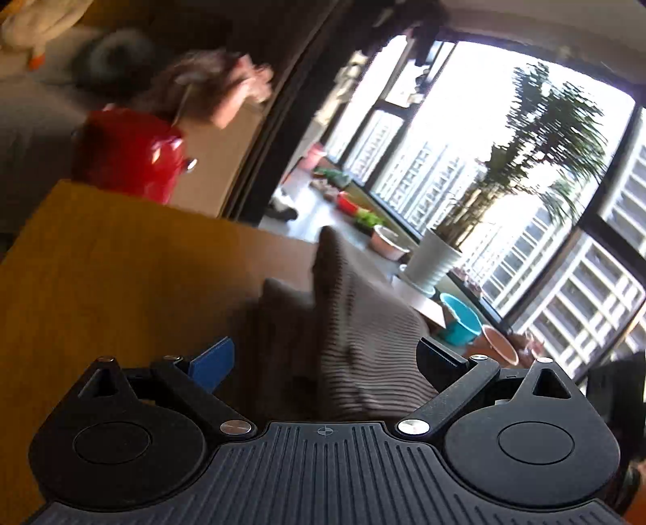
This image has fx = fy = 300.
hey which is further back, the surface at (547,408) or the surface at (452,255)
Answer in a sentence.
In terms of distance to the camera, between the surface at (547,408) and the surface at (452,255) the larger belongs to the surface at (452,255).

For this image, determine the depth of the surface at (546,348). Tell me briefly.
The surface at (546,348) is at a depth of 5.1 ft.

how far away is the surface at (221,65) from the surface at (547,408)
Answer in a sentence.
As the crow flies, the surface at (547,408) to the surface at (221,65) is 2.9 ft.

distance from camera to the surface at (240,303)? Answer in a sentence.
The distance between the lens and the surface at (240,303) is 0.9 ft.

Pick the nearer of the surface at (435,120) and the surface at (221,65). Answer in a sentence.
Of the surface at (435,120) and the surface at (221,65), nearest the camera position is the surface at (221,65).

